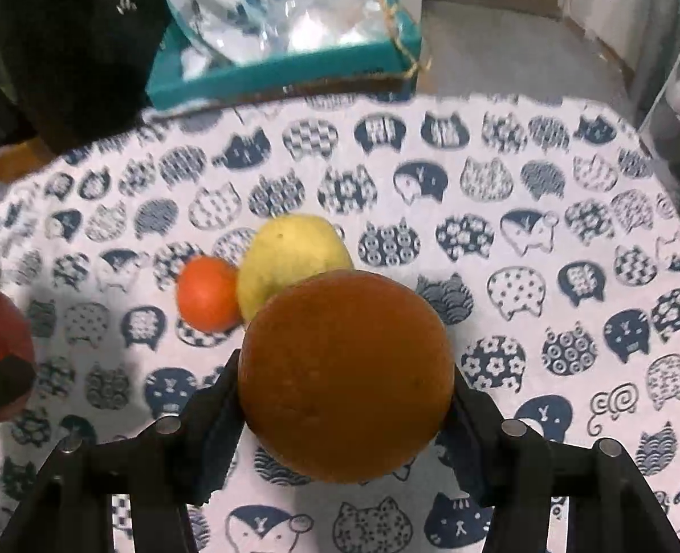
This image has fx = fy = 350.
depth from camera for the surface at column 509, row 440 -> 2.6 in.
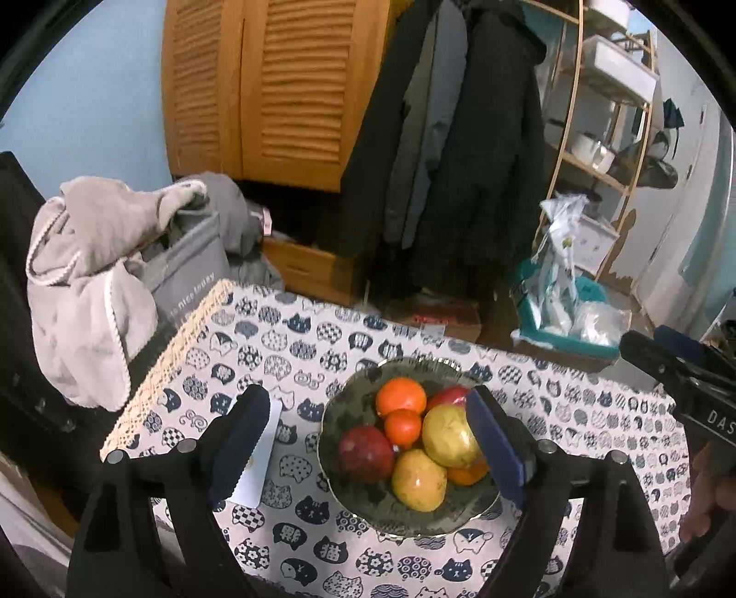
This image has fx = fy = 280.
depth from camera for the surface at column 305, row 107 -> 21.7 in.
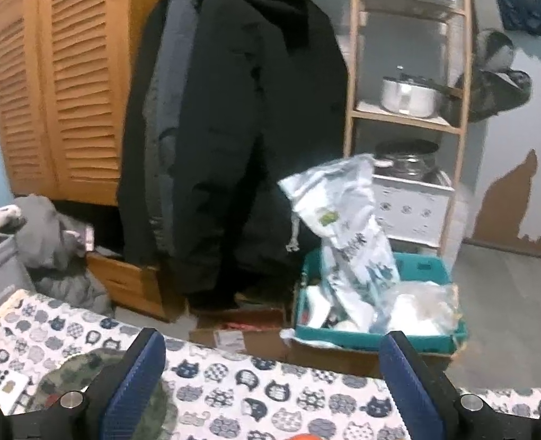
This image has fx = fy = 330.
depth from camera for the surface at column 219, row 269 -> 29.8 in.
